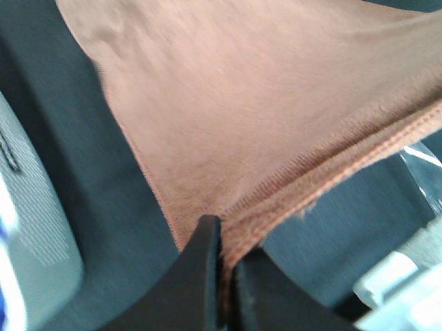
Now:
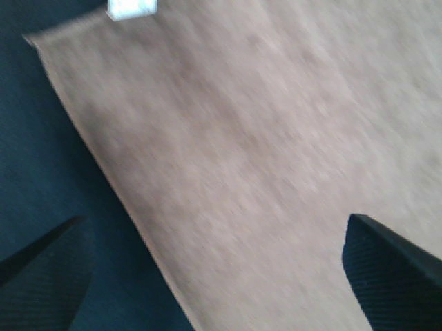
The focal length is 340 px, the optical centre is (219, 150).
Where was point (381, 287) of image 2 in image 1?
on the gripper
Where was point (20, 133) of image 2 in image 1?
[96, 93]
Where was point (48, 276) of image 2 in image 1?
on the gripper
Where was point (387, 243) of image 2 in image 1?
on the gripper
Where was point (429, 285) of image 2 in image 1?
on the gripper
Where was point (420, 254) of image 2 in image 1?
on the gripper
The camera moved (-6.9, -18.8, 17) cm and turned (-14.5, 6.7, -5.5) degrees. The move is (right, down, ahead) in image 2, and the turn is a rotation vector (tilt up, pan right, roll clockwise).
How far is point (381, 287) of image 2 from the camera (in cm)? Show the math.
Match in image 1: it moves with the camera, so can't triangulate
Depth by eye ≈ 9.8 cm
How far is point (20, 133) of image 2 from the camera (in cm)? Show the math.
Match in image 1: (96, 93)
Lens distortion: small
Without the rotation = (96, 93) rotated by (14.5, -6.7, 5.5) degrees = (47, -23)
Shift in y = -23 - 133 = -156 px
Pixels from centre = -23 - 150 = -173 px
Depth = (focal length * move down - pixels from centre * move ahead) / shift = (340 * (-18.8) - (-173) * 17) / (-156) = (-6392 - (-2941)) / (-156) = -3451 / (-156) = 22.1 cm
